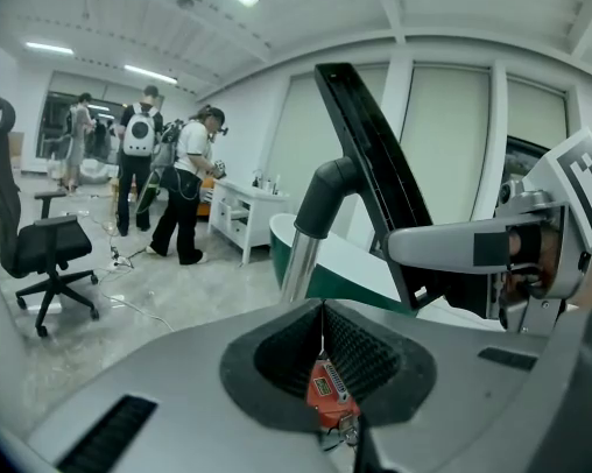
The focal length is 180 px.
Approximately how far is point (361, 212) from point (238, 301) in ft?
4.209

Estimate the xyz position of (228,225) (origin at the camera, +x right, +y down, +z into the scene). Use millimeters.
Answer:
(-645, -97, 1670)

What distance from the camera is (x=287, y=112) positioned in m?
2.187

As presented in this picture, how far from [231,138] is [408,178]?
3.486m

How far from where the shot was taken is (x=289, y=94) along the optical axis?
84.21 inches

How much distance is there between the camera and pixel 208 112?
4.196 ft

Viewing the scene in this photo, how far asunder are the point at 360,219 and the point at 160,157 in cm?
184.8

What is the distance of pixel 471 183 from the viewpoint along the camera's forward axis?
992 millimetres

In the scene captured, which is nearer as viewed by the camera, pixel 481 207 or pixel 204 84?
pixel 481 207

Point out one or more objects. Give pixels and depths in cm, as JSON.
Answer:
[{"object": "nozzle", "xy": [372, 167], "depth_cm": 14.3}]

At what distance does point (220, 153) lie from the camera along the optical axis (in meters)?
3.113

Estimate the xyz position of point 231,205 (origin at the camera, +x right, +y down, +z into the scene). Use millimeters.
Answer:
(-746, -341, 1971)

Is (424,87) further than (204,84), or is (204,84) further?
(204,84)

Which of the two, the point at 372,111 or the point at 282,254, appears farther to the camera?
the point at 282,254

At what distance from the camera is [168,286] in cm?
127.1

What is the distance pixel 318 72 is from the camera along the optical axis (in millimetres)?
141

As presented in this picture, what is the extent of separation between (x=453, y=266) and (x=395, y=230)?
0.174 feet

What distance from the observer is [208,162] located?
1.320m
